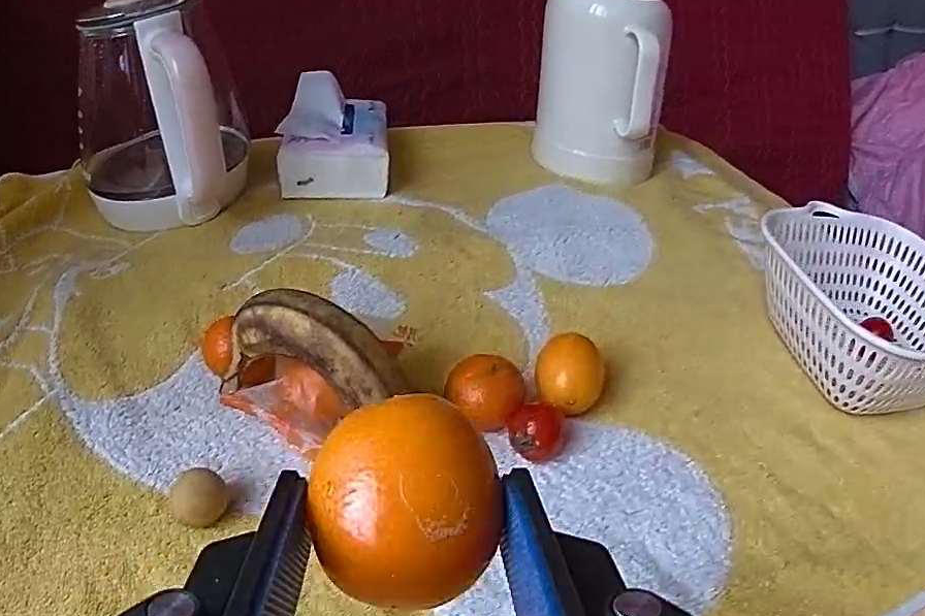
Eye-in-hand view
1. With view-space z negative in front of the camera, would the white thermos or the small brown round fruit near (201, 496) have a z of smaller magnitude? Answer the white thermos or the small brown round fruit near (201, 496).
the small brown round fruit
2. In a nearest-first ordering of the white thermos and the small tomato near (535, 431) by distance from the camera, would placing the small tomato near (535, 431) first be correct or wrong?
correct
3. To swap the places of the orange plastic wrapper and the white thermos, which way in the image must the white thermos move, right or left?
left
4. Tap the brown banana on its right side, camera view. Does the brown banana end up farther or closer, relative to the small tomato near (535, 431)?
farther
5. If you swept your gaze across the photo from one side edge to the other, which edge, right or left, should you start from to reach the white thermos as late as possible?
left
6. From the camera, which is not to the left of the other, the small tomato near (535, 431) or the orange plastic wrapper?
the small tomato
